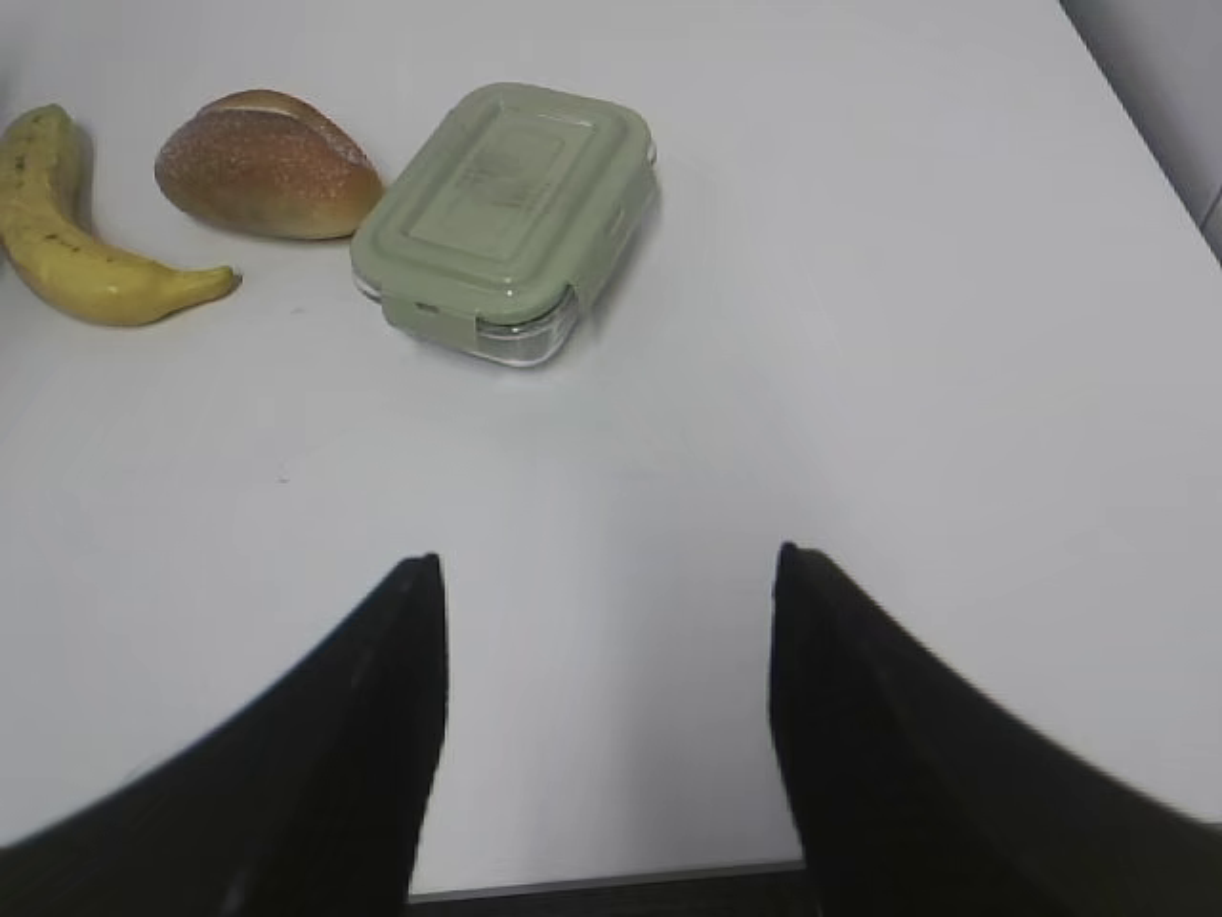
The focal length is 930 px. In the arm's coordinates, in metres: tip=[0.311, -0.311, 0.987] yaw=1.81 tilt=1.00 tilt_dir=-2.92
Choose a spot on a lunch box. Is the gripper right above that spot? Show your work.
Lunch box: at (506, 218)
Where the gripper would land: (585, 875)
Offset right in the picture: about -0.034 m
Offset up in the picture: about 0.254 m
Picture right, in the arm's axes = (cos(yaw), sin(yaw)) = (cos(1.81), sin(1.81)) = (-0.237, 0.972)
Picture up, in the arm's axes = (-sin(yaw), cos(yaw)) = (-0.972, -0.237)
Move = offset right * picture right + offset up * picture up = -0.034 * (-0.237, 0.972) + 0.254 * (-0.972, -0.237) = (-0.239, -0.093) m
Goal = tip + move = (0.311, -0.311) + (-0.239, -0.093) = (0.072, -0.404) m
Length of the move = sqrt((-0.239)^2 + (-0.093)^2) = 0.256 m
Lined up (within 0.02 m)? 0.256 >= 0.02, so no
